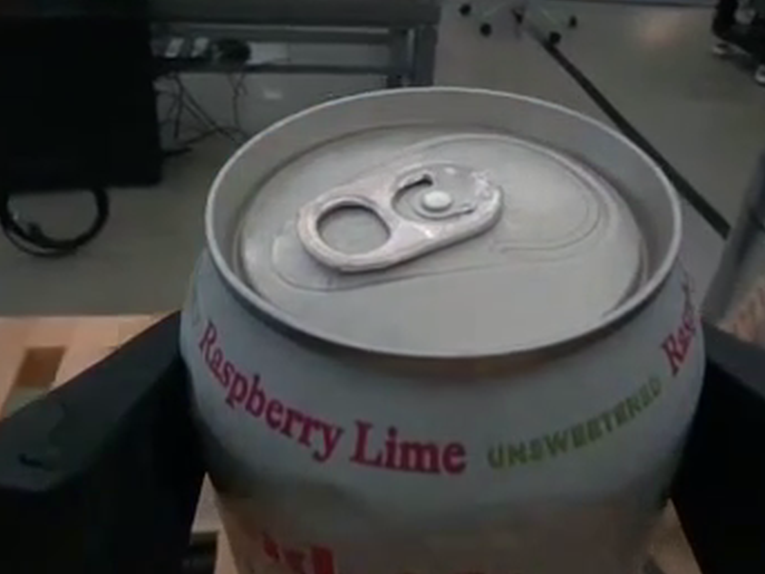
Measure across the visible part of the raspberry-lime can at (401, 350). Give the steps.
Physical span ~ 6.0 cm
Opposite edges: (184, 350), (703, 350)
Apparent span = 703 - 184 = 519 px
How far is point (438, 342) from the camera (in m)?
0.07
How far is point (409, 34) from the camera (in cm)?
259.7
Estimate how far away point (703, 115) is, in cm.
317.0
